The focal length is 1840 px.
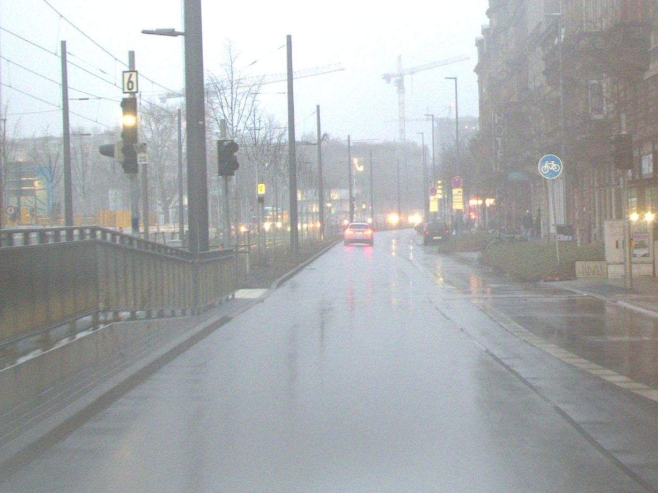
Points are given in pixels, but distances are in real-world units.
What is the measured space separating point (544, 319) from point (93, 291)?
97.3 ft

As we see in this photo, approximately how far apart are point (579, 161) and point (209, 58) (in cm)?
1521

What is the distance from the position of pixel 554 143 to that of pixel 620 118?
5.78 feet

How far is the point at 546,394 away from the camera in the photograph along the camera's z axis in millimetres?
45894

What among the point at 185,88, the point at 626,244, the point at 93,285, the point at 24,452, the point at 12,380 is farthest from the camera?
the point at 626,244

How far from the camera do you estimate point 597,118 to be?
150 feet

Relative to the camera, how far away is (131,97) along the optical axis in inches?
1290

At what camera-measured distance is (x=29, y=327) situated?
14.3 meters

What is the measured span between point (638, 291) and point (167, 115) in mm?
16675

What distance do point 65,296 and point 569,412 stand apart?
3127 cm

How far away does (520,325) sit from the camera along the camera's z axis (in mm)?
45949

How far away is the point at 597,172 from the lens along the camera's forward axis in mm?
45635

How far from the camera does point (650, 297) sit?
148 ft

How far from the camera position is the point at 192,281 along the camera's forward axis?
25896 millimetres

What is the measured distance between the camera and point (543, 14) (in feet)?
150

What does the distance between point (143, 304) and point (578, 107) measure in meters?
26.7

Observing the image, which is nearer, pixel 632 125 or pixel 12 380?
pixel 12 380

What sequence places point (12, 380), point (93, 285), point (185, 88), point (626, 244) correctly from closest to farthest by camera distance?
point (12, 380)
point (93, 285)
point (185, 88)
point (626, 244)

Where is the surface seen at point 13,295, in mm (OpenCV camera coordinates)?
(-2315, 360, 13586)

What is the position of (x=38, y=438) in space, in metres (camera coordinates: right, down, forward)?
(-1.82, 1.20, 11.64)

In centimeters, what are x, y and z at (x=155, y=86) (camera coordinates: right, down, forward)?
(-306, -282, 3256)

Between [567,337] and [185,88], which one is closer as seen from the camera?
[185,88]

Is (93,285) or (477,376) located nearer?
(93,285)
